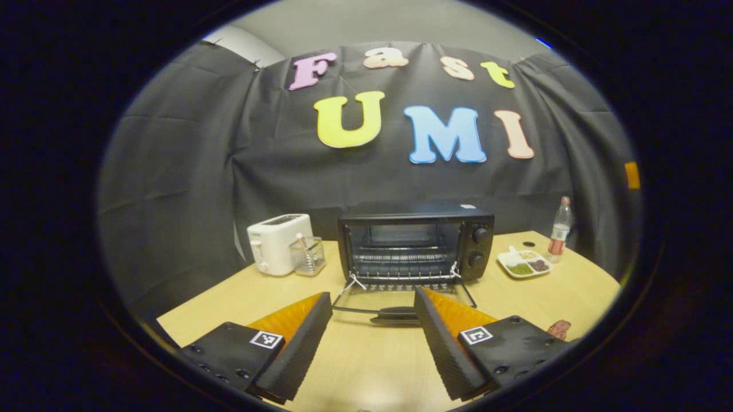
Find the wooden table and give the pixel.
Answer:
(366, 366)

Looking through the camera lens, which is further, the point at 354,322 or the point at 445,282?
the point at 445,282

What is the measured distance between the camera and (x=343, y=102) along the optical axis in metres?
0.76

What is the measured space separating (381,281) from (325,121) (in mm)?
810

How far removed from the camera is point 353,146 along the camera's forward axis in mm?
776

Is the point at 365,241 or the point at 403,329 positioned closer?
the point at 403,329

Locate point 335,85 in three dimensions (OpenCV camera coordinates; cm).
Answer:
(-16.8, -76.4, 77.5)

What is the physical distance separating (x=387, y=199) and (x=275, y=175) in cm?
57.0

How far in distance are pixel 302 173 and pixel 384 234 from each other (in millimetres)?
511

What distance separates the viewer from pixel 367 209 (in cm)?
53.0

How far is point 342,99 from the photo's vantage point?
2.489ft

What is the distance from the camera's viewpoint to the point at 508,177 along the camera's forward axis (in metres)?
0.67

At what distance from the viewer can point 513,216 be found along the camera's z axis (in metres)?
0.67

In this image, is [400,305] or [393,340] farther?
[400,305]

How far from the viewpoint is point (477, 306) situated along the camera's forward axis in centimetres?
28.6

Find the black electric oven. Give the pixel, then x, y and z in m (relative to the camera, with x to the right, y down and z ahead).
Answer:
(415, 243), at (0.159, 0.128, 0.570)

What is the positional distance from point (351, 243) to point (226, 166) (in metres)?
0.86

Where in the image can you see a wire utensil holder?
[307,256]

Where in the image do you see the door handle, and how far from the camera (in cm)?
(395, 313), 28.0 cm

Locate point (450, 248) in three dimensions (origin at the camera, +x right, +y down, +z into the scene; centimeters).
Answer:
(22.1, 11.8, 43.8)

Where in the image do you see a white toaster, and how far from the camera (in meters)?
(278, 250), 0.480 meters

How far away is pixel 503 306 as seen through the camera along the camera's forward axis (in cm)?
25.7

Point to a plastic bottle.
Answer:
(558, 229)
